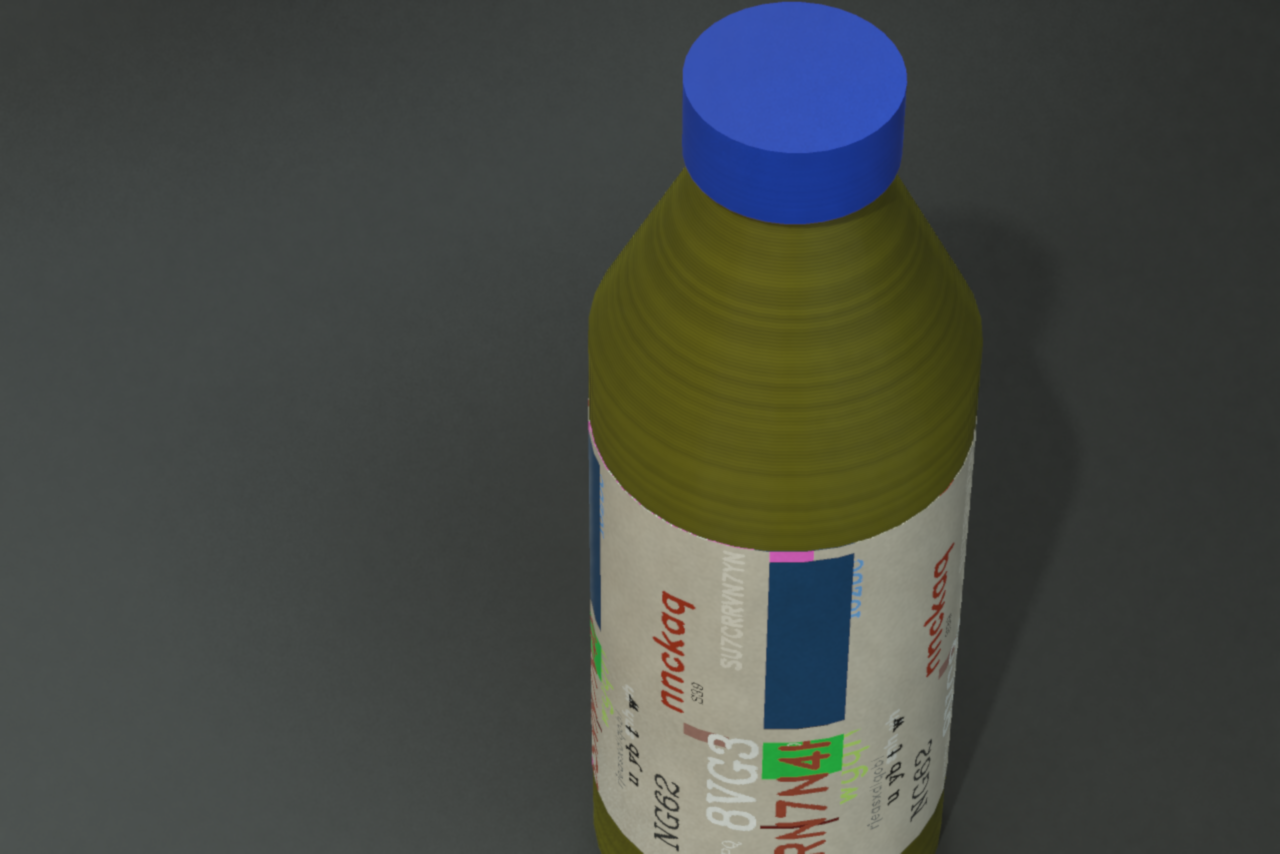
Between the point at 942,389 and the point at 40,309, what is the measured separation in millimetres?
228

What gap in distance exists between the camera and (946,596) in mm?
623

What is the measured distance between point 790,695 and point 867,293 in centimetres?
7.1

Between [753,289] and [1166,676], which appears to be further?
[1166,676]

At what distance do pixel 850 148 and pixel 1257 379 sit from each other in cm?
21.0

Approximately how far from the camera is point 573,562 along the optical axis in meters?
0.72

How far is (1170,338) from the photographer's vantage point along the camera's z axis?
755mm

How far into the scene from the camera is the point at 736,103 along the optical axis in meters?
0.56

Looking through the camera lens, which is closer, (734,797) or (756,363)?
(756,363)

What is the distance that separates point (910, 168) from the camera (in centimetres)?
78.5

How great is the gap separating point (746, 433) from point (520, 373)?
0.17 m

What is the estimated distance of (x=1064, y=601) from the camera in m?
0.71

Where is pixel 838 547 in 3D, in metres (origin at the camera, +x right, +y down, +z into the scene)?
(0.028, 0.017, 0.594)

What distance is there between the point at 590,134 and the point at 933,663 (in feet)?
0.63

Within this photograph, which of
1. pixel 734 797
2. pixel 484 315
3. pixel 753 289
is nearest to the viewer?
pixel 753 289

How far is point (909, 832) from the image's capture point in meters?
0.66

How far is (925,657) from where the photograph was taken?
0.63 meters

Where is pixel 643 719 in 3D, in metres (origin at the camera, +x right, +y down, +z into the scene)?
(0.001, 0.044, 0.634)

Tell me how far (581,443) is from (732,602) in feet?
0.45

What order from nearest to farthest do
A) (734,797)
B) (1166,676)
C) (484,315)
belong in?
(734,797)
(1166,676)
(484,315)

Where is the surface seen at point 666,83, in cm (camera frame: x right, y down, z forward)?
(0.5, -6.5, 80.1)

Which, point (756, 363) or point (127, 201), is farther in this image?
point (127, 201)

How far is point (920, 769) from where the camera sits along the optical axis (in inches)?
25.48
